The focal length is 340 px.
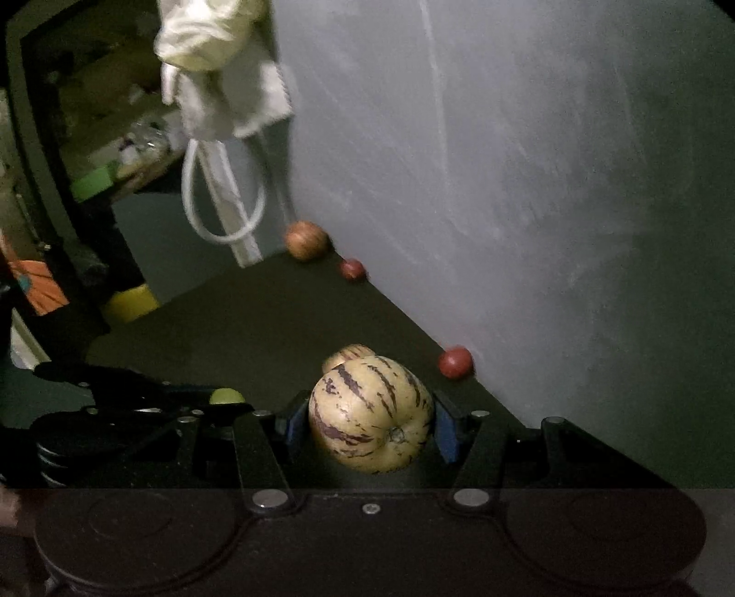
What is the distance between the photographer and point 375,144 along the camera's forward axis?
0.30 meters

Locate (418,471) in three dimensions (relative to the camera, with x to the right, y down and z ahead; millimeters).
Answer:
(38, 125, 256)

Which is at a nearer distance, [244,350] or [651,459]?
[651,459]

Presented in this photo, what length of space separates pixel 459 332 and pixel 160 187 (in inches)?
42.40

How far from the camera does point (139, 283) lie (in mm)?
1457

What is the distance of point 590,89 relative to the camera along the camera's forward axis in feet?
0.35

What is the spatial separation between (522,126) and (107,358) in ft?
1.99

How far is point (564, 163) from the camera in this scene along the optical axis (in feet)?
0.47

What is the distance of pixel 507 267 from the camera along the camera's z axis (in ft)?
0.73

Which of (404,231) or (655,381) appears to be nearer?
(655,381)

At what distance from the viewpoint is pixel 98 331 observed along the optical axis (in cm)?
126.9

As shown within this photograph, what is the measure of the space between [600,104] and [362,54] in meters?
0.22

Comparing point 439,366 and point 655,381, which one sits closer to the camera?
point 655,381

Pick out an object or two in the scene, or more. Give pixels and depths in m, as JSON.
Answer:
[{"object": "striped melon", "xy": [371, 413], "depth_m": 0.114}]

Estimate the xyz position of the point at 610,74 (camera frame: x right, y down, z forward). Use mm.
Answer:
(104, -105, 93)

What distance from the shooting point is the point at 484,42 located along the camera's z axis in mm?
139

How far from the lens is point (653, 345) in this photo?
0.14 m

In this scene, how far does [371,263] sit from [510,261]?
0.24 m
